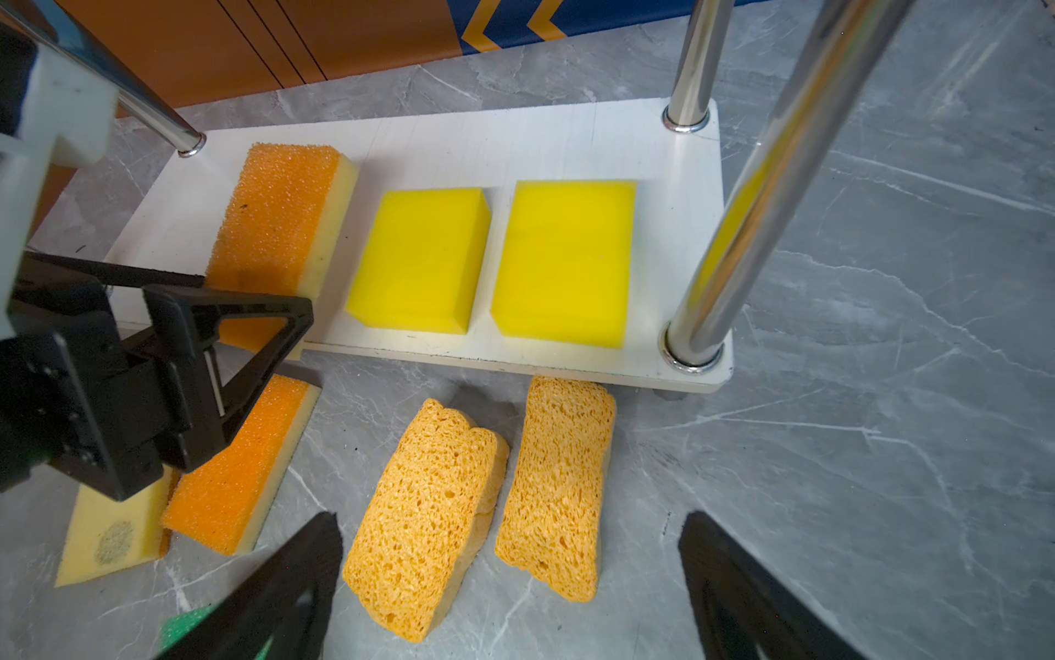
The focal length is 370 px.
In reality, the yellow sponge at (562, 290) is 0.068 m wide.
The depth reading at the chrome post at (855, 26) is 0.063 m.
